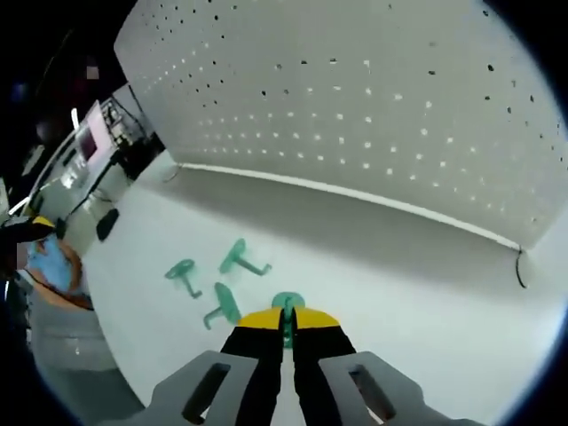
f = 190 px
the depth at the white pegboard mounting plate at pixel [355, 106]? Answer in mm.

roughly 132 mm

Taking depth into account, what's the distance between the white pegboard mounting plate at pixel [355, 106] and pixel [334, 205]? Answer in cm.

roughly 11.7 cm

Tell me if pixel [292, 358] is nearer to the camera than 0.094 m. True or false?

false

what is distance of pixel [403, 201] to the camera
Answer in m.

roughly 0.187 m

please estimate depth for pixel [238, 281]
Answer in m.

roughly 0.186 m

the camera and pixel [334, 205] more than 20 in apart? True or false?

false

